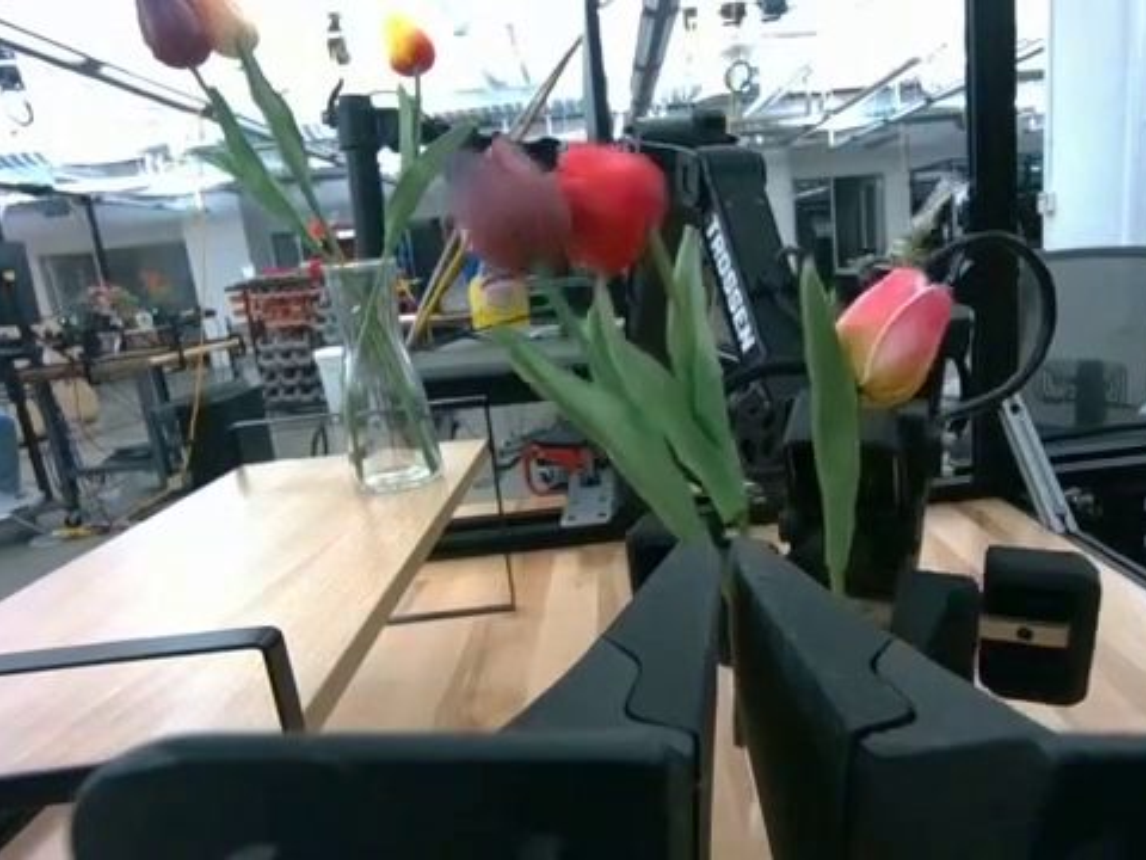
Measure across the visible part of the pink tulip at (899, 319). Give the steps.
Actual size ≈ 4.9 cm
Edge pixels: (857, 388), (925, 278)
Apparent size = √((925 - 857)² + (388 - 278)²) = 129 px
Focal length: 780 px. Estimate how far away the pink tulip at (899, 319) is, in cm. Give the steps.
Distance = focal length · actual size / apparent size = 780 · 4.9 / 129 = 29.6 cm
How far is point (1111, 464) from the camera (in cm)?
77.9
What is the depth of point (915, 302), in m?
0.287
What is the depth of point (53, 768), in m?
0.230
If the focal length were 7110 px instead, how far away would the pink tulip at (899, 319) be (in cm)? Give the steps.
Distance = focal length · actual size / apparent size = 7110 · 4.9 / 129 = 270.1 cm
